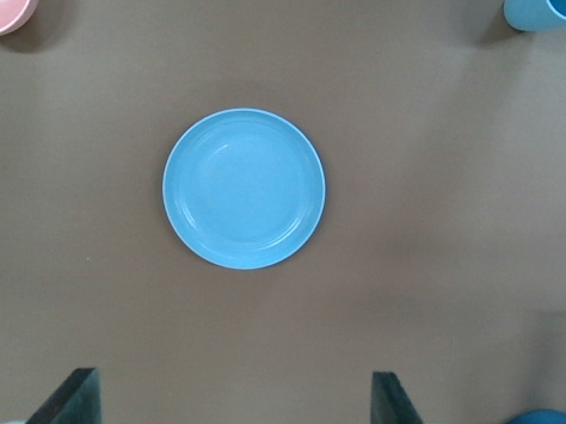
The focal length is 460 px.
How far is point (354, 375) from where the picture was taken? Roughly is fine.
Somewhere near 0.64 m.
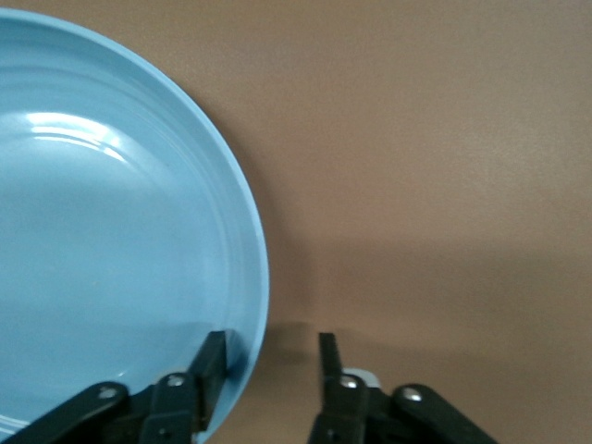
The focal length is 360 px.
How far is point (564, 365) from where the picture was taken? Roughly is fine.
Somewhere near 0.17 m.
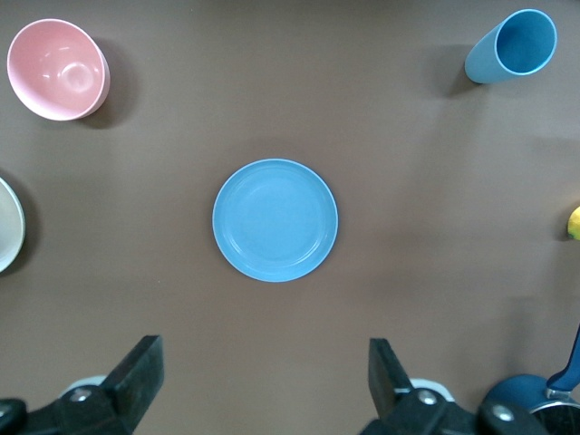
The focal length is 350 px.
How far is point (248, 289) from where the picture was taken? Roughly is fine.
Somewhere near 0.60 m.
